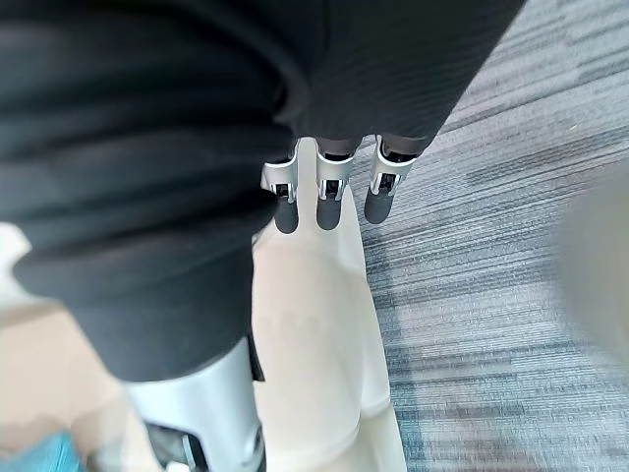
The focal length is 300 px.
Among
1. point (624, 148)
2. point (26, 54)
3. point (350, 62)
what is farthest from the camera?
point (624, 148)

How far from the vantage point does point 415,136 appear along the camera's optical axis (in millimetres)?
91

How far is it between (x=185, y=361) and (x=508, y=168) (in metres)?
0.602

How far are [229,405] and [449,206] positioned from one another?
0.563 m

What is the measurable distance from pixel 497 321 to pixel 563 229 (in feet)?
0.570

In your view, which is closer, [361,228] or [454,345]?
[454,345]

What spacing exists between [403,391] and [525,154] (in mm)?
461

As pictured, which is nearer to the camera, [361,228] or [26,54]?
[26,54]

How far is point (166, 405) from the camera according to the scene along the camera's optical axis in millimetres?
60

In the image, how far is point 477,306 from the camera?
19.80 inches

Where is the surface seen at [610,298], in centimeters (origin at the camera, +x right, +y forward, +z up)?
(43.8, 42.3, -7.2)

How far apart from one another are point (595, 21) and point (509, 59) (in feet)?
0.449

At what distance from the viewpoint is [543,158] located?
486mm

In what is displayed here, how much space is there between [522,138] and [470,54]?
0.569 metres

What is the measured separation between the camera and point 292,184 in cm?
13.8

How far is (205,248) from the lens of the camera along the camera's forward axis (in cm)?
5.4

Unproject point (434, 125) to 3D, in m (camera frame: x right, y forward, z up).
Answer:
(0.038, 0.088, 0.036)

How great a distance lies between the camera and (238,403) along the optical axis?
0.067m

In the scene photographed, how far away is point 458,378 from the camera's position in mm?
502

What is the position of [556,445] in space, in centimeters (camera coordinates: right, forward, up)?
(37.2, 43.5, -29.4)

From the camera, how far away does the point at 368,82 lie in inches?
2.65

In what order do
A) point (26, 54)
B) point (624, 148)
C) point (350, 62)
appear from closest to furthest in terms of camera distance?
1. point (26, 54)
2. point (350, 62)
3. point (624, 148)

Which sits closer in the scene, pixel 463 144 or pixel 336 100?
pixel 336 100
